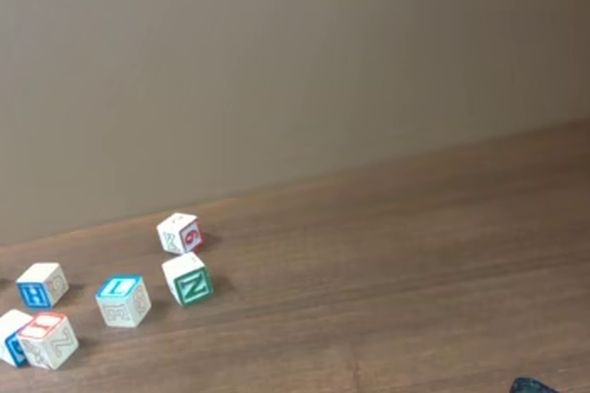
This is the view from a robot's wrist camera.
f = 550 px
2 cm of clearance, enough for the pale wooden cube at (49, 340)? (Y/N)
N.
The airplane cube at (41, 282) width in cm? No need to be exact. Answer in a sentence.
I'd say 4 cm.
what is distance of the airplane cube at (41, 282) to the camera
(Unit: cm) No need to be exact. Tell me briefly.
Roughly 49 cm from the viewpoint.
